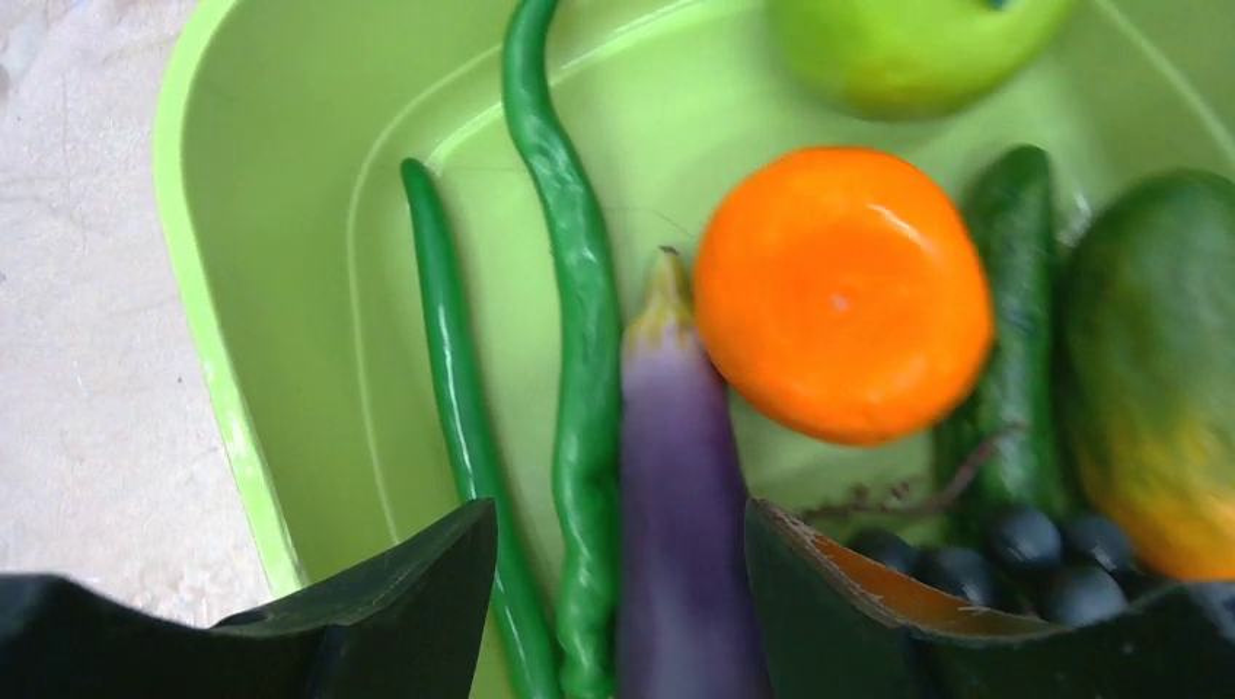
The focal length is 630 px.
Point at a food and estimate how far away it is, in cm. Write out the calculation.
Pixel: (842, 299)
Endpoints: (780, 159), (899, 436)
Size in pixels = √((899 − 780)² + (436 − 159)²) = 301 px
True size ≈ 8.0 cm
Depth = focal length × true size ÷ size in pixels = 630 × 8.0 ÷ 301 = 16.7 cm
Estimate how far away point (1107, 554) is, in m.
0.155
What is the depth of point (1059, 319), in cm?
18.0
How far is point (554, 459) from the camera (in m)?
0.208
